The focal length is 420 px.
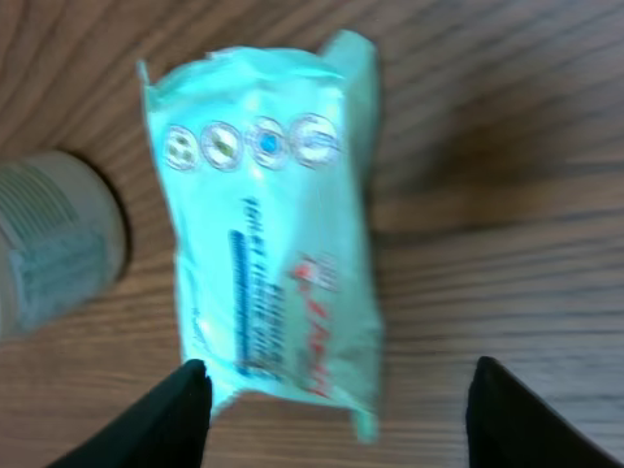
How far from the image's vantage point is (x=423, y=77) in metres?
0.12

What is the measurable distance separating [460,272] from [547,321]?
0.03 m

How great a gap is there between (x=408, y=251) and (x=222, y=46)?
0.09 meters

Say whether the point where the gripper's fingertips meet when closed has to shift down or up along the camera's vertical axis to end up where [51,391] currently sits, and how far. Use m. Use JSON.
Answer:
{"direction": "down", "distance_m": 0.059}

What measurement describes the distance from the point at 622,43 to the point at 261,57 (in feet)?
0.29

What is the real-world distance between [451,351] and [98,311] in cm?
16.6

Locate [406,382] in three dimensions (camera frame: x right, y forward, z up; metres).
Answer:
(0.034, 0.150, -0.053)

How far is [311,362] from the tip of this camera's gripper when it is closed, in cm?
3.6

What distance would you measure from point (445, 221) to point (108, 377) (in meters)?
0.19

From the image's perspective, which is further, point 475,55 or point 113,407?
point 113,407

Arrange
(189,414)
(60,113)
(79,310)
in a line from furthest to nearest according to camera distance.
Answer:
(79,310)
(60,113)
(189,414)

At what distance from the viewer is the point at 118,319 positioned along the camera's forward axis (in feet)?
0.67

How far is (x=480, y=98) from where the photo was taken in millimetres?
114

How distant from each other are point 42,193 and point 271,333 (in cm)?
9.6

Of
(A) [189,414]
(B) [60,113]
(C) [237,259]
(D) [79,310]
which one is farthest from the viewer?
(D) [79,310]

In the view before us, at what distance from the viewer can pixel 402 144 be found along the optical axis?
0.413 feet

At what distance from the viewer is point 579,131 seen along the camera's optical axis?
0.11m

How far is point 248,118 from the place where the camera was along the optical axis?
0.385ft

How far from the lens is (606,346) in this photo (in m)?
0.12

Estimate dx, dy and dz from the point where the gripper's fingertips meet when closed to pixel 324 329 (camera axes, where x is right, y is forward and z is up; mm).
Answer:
(3, 32, 5)

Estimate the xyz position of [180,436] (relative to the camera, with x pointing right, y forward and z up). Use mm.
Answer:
(-24, 76, -36)

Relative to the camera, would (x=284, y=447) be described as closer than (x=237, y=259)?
No

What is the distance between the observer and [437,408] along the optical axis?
0.487 ft

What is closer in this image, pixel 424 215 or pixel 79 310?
pixel 424 215

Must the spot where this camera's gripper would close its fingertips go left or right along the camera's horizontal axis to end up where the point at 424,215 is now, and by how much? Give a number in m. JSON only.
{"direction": "right", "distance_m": 0.034}

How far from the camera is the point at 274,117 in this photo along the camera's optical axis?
11.4 cm

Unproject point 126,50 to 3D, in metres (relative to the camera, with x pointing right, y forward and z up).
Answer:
(-0.068, 0.155, 0.067)
